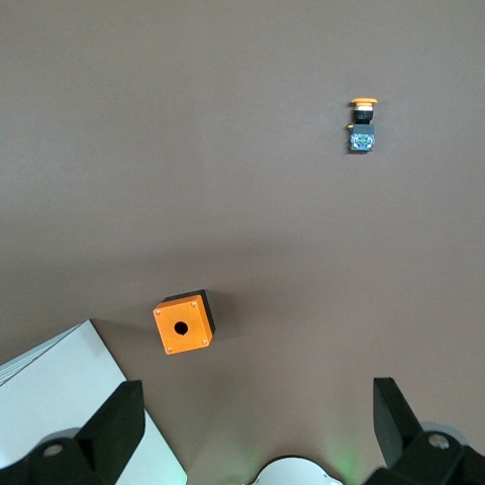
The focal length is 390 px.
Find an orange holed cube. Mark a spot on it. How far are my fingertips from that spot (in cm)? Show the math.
Where the fingertips would meet: pixel (258, 386), depth ≈ 16.4 cm
Orange holed cube: pixel (184, 317), depth ≈ 61.1 cm
Ahead = object depth - fingertip depth = 61.1 - 16.4 = 44.7 cm
Right of the fingertips ≈ -14.5 cm
Down from the fingertips ≈ 5.5 cm
Distance = √(ahead² + right² + down²) = √(44.7² + (-14.5)² + 5.5²) = 47.3 cm
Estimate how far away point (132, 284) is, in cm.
66.8
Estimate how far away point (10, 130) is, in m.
0.62
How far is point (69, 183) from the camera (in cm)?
63.9
